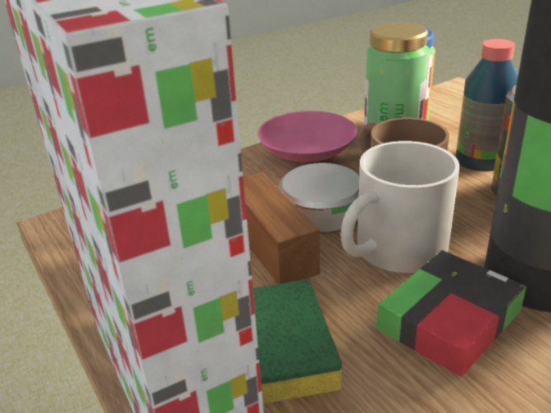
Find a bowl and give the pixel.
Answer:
(307, 135)

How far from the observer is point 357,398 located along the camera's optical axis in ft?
1.338

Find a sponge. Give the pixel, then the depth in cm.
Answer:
(293, 342), 41.8 cm

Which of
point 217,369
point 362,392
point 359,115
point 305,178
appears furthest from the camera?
point 359,115

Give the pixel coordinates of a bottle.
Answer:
[484, 106]

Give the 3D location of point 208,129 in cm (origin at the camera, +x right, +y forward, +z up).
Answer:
(-2.6, 23.5, 3.0)

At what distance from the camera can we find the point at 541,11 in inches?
15.00

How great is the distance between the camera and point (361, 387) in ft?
1.365

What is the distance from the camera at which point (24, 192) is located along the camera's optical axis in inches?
90.96

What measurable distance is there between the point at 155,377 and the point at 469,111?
18.76 inches

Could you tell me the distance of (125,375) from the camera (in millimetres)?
372

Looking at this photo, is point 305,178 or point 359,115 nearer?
point 305,178

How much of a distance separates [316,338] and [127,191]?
0.762 feet

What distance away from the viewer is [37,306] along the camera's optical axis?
5.694 feet

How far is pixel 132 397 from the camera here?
0.376 meters

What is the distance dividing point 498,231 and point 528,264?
0.033 metres

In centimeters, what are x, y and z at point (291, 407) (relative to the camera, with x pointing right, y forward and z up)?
(1.1, 40.4, -13.6)

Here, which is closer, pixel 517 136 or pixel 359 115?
pixel 517 136

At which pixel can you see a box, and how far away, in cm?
(450, 310), 43.8 cm

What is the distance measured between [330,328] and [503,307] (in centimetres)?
12.8

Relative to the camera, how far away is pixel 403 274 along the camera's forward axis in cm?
51.6
